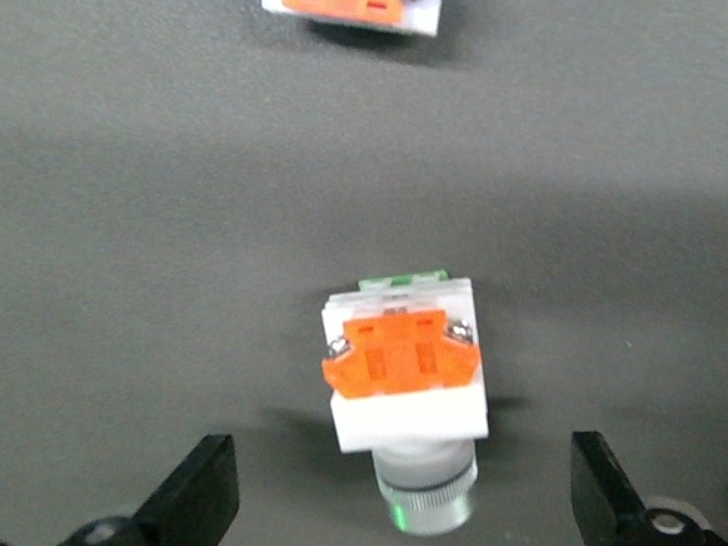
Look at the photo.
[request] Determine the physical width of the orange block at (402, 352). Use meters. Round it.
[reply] Somewhere near 0.02 meters.
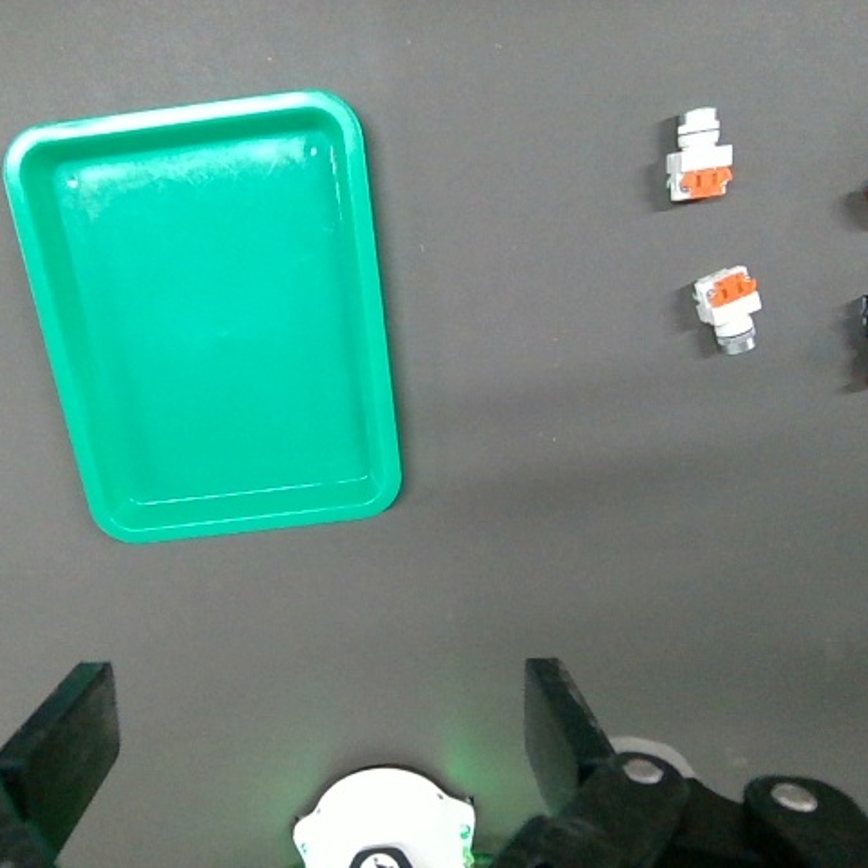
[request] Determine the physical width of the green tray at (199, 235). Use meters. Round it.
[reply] Somewhere near 0.26 meters.
